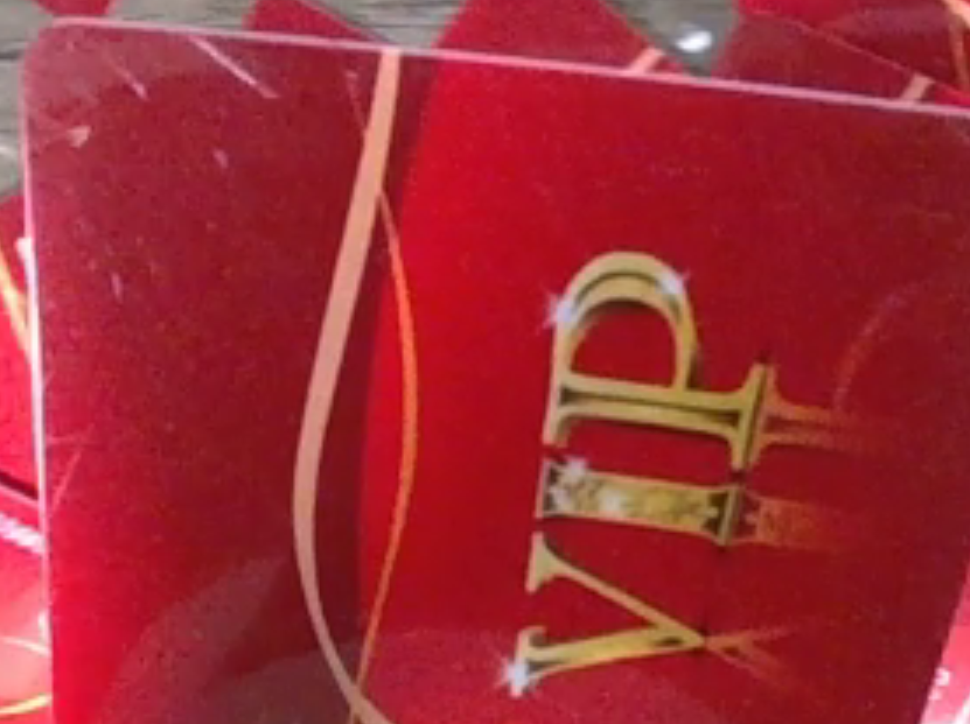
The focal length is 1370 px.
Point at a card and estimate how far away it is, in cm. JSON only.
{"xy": [537, 515], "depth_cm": 7.5}
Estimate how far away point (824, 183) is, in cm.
6.7
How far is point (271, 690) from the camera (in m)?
0.081
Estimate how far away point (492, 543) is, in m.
0.076
